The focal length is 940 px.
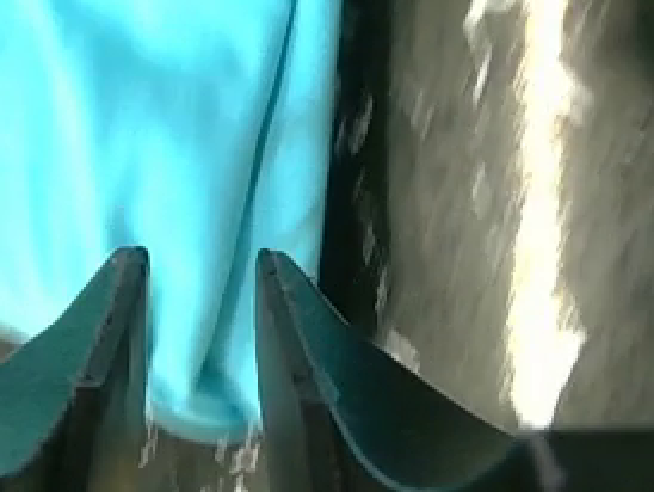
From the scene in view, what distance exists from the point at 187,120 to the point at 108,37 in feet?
0.111

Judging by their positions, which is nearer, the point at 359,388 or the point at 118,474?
the point at 359,388

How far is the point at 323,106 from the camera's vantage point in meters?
0.217

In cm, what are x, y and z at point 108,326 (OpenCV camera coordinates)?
(-2.5, 0.9, 10.7)

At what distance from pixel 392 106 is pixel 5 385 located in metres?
0.149

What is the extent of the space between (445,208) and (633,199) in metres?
0.044

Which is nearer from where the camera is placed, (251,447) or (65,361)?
(65,361)

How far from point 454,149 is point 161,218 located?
0.240 ft

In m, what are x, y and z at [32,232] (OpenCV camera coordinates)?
(-0.084, -0.003, 0.259)

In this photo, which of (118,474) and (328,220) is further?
(328,220)

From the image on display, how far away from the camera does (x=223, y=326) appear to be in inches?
9.45

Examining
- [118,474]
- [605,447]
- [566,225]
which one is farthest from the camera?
[566,225]

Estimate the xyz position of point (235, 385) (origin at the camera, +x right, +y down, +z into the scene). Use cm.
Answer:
(-2.5, 3.6, 24.9)

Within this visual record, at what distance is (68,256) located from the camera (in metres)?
0.252

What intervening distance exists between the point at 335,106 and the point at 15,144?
9.4 centimetres

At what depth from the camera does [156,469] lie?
335 millimetres

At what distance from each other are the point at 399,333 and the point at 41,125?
0.364 feet

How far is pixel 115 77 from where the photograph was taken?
0.235 m

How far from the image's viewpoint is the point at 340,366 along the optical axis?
97 millimetres

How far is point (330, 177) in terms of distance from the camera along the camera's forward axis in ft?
0.792

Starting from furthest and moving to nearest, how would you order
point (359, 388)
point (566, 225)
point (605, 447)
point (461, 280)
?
point (461, 280) → point (566, 225) → point (359, 388) → point (605, 447)

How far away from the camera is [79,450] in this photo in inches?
3.29

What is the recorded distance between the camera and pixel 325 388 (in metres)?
0.092
